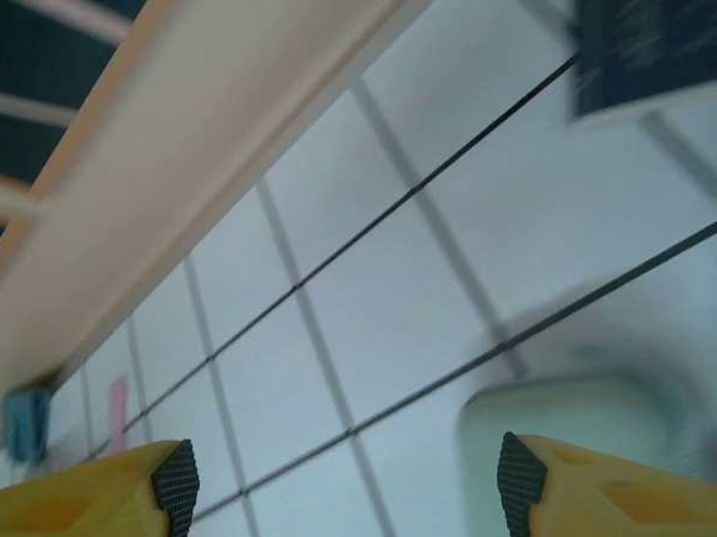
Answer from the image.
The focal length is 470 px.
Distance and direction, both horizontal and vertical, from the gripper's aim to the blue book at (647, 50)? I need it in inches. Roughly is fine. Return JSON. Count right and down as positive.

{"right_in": 5, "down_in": -3}

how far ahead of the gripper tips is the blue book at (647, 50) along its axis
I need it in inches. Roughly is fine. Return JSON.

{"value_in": 6}

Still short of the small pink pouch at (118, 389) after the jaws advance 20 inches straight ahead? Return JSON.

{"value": false}

